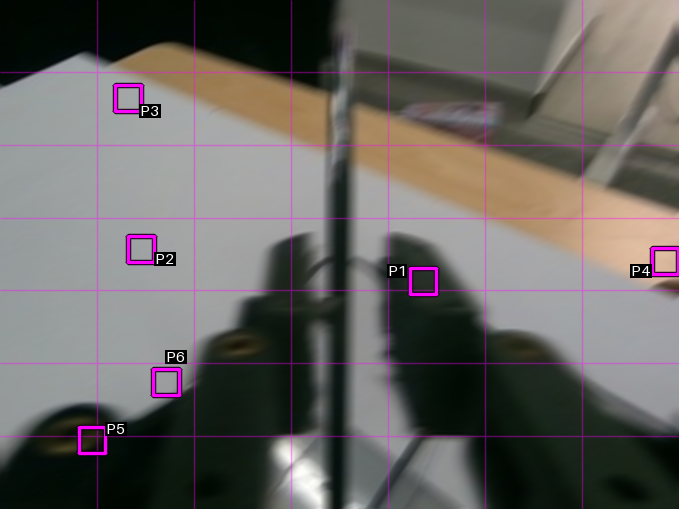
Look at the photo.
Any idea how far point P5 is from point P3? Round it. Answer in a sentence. The Euclidean distance from point P5 to point P3 measures 0.39 m.
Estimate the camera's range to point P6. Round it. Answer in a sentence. The distance from the camera to point P6 is 0.21 m.
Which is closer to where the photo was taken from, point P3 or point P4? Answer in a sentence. Looking at point P3 and point P4, what sits nearer the lens is point P4.
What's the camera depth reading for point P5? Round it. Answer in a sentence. The camera's distance to point P5 comes out to 0.06 m.
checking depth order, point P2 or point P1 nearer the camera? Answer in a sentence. Out of point P2 and point P1, closest to the camera is point P1.
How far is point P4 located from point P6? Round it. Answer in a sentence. As the crow flies, point P4 to point P6 is 0.29 m.
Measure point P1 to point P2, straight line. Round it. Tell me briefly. Point P1 and point P2 are 0.22 m apart.
